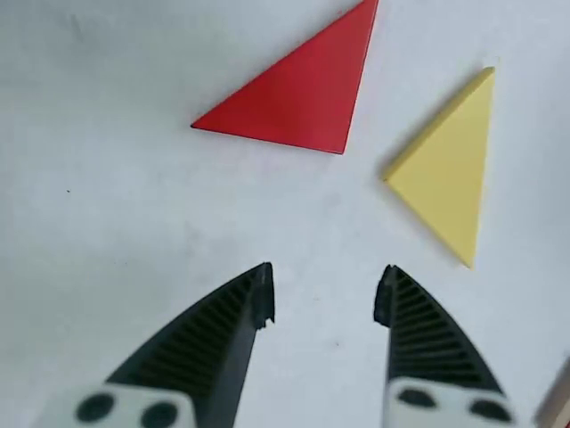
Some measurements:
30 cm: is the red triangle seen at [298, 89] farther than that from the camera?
No

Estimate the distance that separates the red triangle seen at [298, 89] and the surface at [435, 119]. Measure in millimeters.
The Euclidean distance from the red triangle seen at [298, 89] to the surface at [435, 119] measures 76 mm.

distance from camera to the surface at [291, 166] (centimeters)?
The camera sees the surface at [291, 166] at a depth of 19.0 cm.

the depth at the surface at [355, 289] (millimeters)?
The range from the camera to the surface at [355, 289] is 224 mm.

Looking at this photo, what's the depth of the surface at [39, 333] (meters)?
The depth of the surface at [39, 333] is 0.203 m.

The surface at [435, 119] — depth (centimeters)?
The surface at [435, 119] appears at a camera distance of 20.6 cm.

